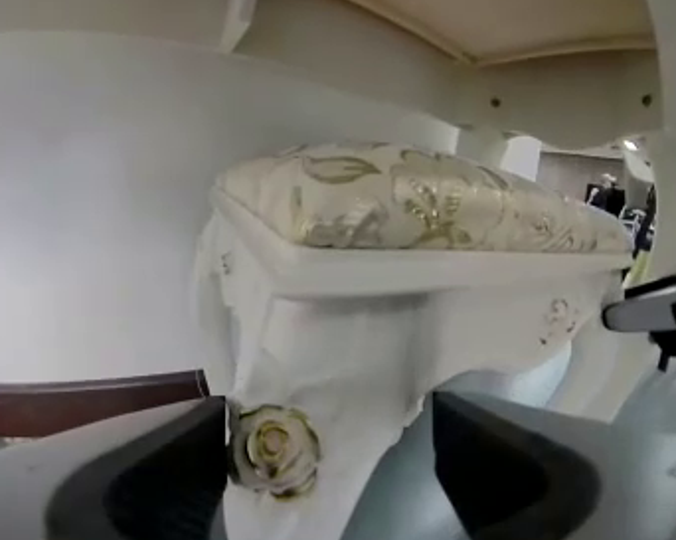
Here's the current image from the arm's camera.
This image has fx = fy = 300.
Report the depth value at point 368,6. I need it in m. roughly 0.260 metres
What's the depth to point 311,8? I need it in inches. roughly 10.4 inches
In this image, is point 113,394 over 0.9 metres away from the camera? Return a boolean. false
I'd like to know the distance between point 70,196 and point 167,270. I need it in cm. roughly 14.4 centimetres
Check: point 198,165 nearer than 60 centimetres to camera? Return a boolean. true
